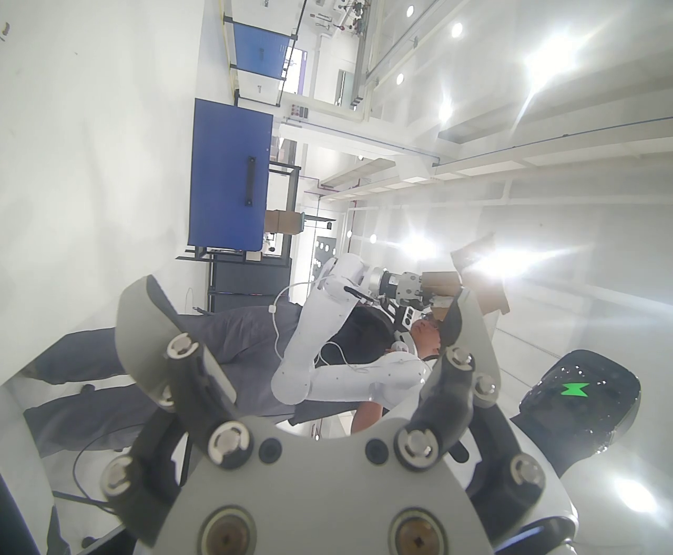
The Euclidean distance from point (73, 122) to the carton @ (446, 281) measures fifty-six centimetres.
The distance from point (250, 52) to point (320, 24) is two hundred seventy-three centimetres.
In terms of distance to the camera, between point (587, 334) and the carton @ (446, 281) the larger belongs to point (587, 334).
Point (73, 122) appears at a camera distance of nineteen centimetres.
